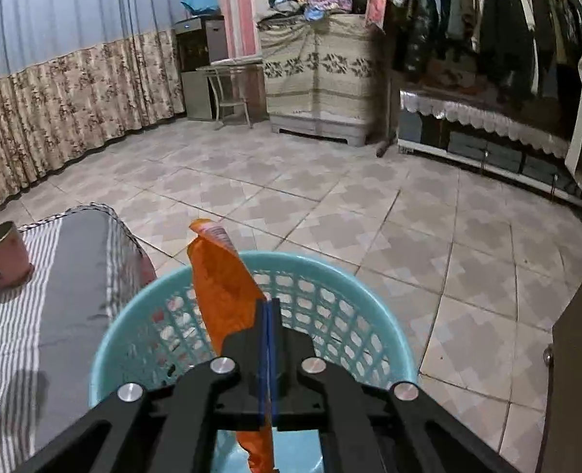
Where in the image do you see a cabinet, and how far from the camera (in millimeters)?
[313, 71], 1682 millimeters

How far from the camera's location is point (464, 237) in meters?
1.087

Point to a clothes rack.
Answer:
(506, 23)

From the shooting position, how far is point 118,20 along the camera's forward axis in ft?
5.744

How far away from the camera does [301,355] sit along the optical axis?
89mm

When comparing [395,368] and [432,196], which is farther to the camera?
[432,196]

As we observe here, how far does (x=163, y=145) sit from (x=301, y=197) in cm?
134.8

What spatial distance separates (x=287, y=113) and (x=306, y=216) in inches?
42.29

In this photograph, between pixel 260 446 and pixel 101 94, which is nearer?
pixel 260 446

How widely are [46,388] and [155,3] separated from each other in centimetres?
309.6

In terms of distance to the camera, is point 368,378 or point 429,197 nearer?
point 368,378

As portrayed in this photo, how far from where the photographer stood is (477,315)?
788mm

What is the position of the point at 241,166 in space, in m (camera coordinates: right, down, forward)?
(-0.281, -0.407, 1.676)

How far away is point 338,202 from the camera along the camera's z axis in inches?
52.00

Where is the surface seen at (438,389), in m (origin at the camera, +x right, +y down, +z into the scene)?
(0.383, 0.387, 0.618)

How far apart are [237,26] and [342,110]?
1.427 meters

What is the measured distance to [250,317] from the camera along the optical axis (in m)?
0.142

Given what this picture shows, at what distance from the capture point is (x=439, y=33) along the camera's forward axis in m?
1.137

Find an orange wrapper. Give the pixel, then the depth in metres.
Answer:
(224, 294), 0.149 metres

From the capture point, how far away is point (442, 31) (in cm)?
111.3

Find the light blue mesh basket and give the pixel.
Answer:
(129,342)
